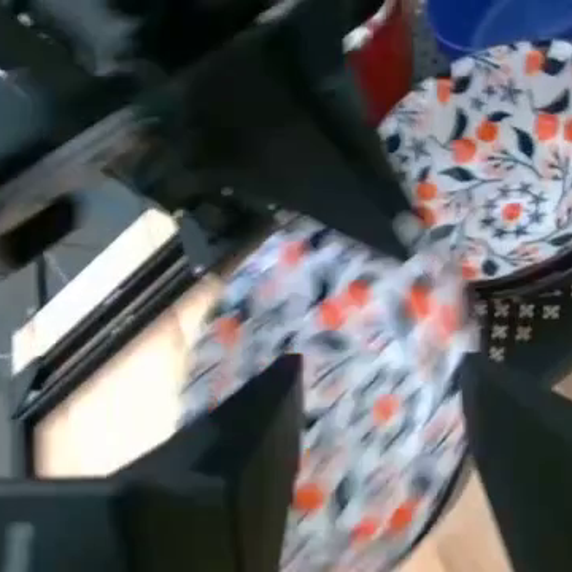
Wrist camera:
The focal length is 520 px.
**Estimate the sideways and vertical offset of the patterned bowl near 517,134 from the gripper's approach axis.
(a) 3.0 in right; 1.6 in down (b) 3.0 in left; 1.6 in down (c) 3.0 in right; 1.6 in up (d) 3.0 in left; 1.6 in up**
c

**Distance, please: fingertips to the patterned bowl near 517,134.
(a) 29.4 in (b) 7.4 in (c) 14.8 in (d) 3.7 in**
b

